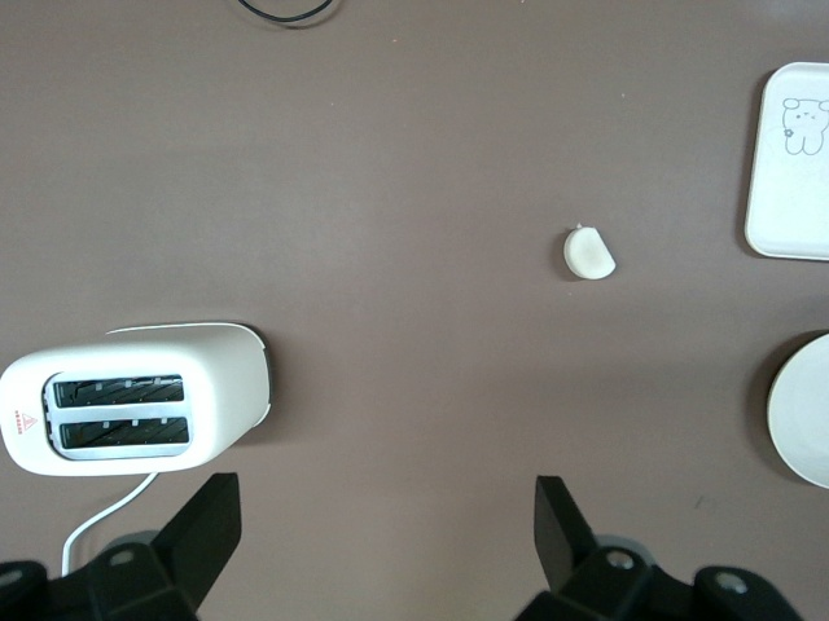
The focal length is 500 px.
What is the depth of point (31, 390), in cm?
46.7
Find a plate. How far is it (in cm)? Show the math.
Position in the image: (786, 219)
Endpoints: (786, 65), (786, 256)
Size in the image = 256 - 65 = 191 px
True size ≈ 22.2 cm
Distance from the camera = focal length × true size / size in the image = 500 × 22.2 / 191 = 58.1 cm
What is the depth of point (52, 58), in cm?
60.2
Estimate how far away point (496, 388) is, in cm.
62.6
